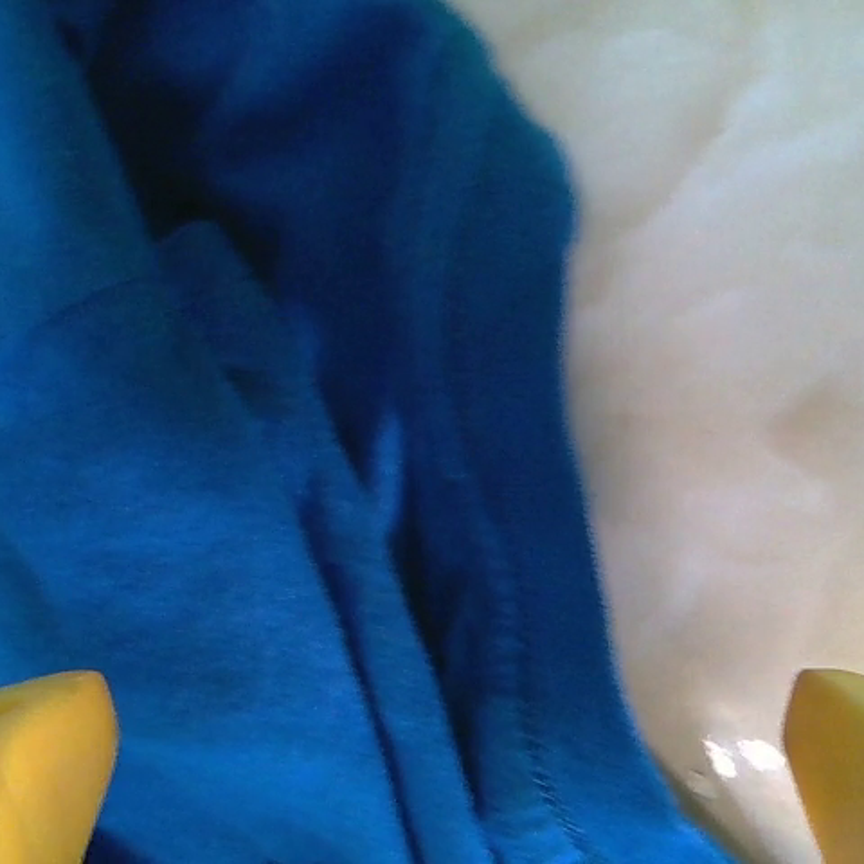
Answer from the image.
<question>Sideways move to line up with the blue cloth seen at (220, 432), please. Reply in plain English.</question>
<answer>Approximately 3.3 cm left.</answer>
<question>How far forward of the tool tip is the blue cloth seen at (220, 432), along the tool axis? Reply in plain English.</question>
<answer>Around 2.4 cm forward.</answer>
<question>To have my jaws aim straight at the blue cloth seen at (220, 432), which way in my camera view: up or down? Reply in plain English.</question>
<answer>In the picture, up.</answer>
